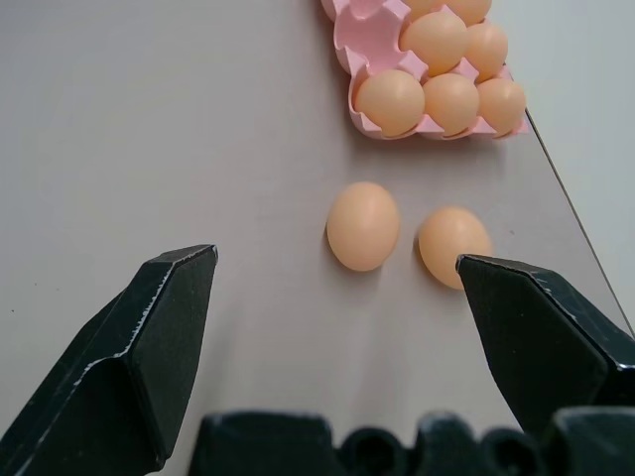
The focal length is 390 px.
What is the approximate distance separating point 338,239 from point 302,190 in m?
0.042

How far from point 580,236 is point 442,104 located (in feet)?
0.464

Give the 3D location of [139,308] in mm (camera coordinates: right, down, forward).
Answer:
(-28, 12, 63)

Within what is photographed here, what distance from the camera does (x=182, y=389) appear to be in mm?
75

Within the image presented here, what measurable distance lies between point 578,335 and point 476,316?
0.034 meters

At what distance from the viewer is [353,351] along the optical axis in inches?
7.35

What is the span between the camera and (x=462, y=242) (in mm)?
207

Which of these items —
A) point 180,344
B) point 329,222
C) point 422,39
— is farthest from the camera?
point 422,39

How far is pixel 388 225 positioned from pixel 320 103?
0.104 meters

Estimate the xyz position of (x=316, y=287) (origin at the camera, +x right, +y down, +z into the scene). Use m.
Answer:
(0.001, 0.025, 0.195)

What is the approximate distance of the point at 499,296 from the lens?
8.3 centimetres

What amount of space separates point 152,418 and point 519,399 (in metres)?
0.069

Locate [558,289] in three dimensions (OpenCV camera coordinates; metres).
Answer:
(0.044, 0.009, 0.070)

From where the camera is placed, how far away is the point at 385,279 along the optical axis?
212 mm

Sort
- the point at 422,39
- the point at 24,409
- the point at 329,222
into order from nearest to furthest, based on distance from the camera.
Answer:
1. the point at 24,409
2. the point at 329,222
3. the point at 422,39

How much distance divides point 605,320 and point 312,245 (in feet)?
0.493

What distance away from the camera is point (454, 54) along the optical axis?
0.256m

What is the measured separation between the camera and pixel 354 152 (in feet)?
0.802

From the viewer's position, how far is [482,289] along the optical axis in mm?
91

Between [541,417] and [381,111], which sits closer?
[541,417]

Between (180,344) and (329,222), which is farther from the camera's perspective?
(329,222)

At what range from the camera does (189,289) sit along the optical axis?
0.264 ft

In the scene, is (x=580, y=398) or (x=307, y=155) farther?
(x=307, y=155)
